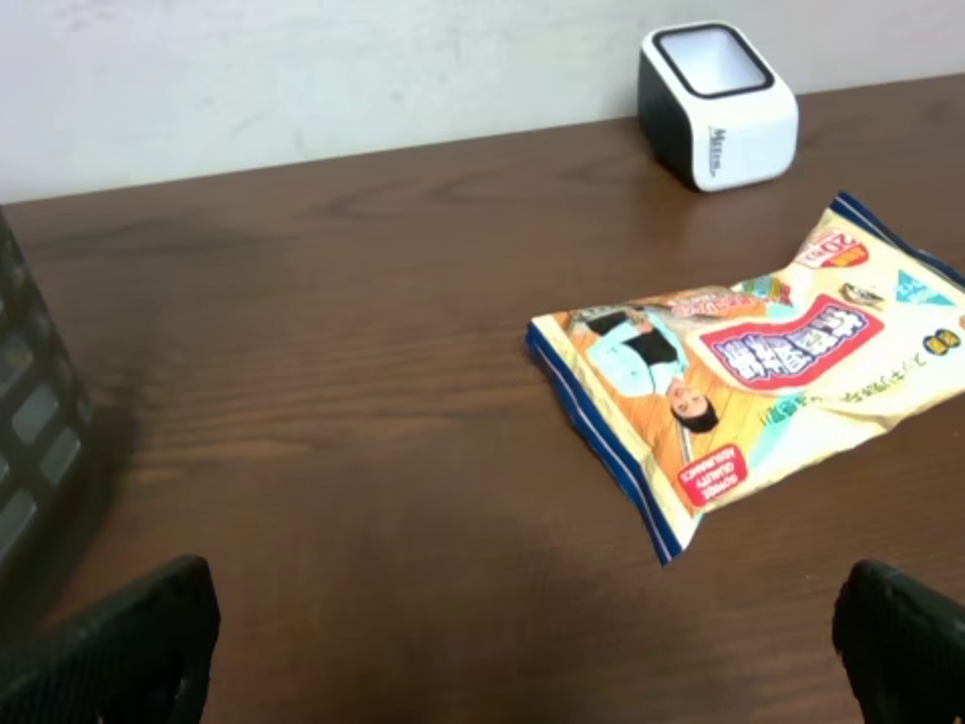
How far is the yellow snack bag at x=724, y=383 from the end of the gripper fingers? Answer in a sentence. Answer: It's 22.3 centimeters.
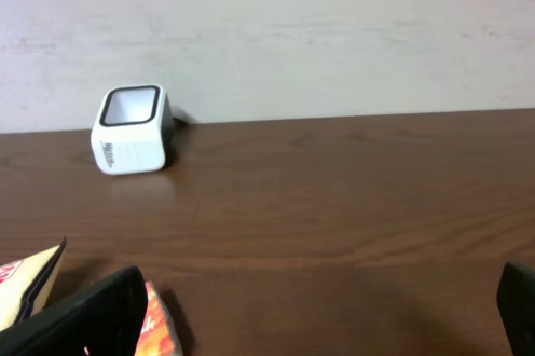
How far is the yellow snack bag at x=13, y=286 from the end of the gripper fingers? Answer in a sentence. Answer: It's 27.8 centimeters.
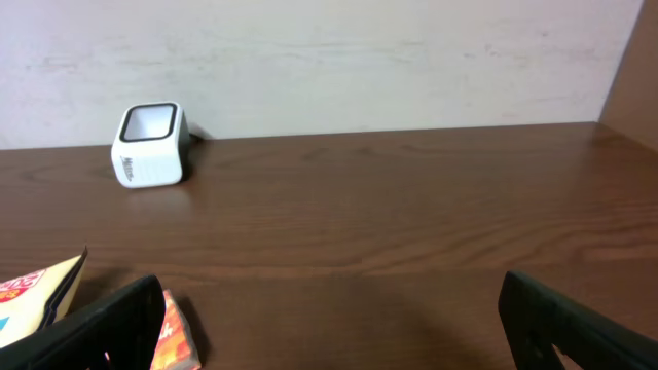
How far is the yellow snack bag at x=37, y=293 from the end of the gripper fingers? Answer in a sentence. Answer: It's 27.8 centimeters.
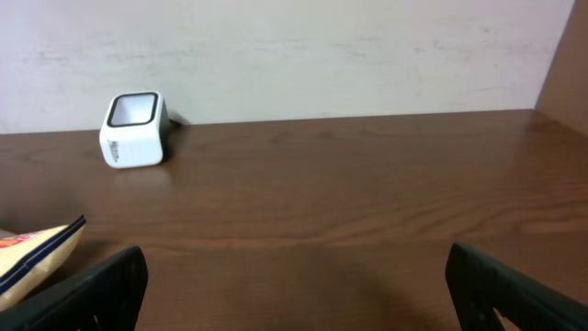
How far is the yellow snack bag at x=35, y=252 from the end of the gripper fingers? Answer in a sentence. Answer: It's 26.9 centimeters.
